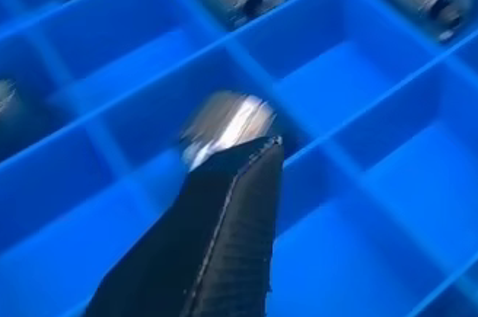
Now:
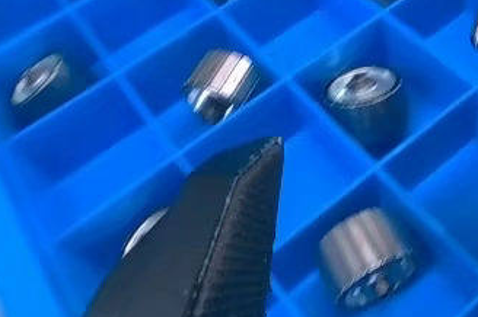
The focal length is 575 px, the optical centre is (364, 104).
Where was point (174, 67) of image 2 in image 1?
[165, 109]
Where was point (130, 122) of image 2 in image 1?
[101, 178]
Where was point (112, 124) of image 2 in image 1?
[78, 181]
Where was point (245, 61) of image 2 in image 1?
[265, 110]
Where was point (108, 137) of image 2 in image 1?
[71, 198]
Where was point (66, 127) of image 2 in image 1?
[13, 186]
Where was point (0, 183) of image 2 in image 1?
out of view
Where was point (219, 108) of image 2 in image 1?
hidden
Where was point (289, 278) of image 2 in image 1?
out of view
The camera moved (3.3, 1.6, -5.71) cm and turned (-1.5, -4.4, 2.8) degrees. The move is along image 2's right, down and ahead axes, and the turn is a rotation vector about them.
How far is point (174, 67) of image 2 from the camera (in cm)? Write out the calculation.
Same point in image 1: (165, 109)
Lens distortion: small
With the camera's turn undone = (165, 109) rotated by (1.5, 4.4, -2.8) degrees = (213, 102)
Shift in x = 213 - 174 = 39 px
Pixels from centre = 213 - 364 = -151 px
Depth = (focal length · move right - pixels from centre · move ahead) / shift = (575 · 3.3 - (-151) · (-5.71)) / 39 = (1897.5 - 862.21) / 39 = 1035.29 / 39 = 26.5 cm
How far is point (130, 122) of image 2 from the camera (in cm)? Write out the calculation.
Same point in image 1: (101, 178)
Lens distortion: small
With the camera's turn undone = (101, 178) rotated by (1.5, 4.4, -2.8) degrees = (157, 172)
Shift in y = 172 - 122 = 50 px
Pixels from centre = 172 - 104 = 68 px
Depth = (focal length · move down - pixels from centre · move ahead) / shift = (575 · 1.6 - 68 · (-5.71)) / 50 = (920 - (-388.28)) / 50 = 1308.28 / 50 = 26.2 cm
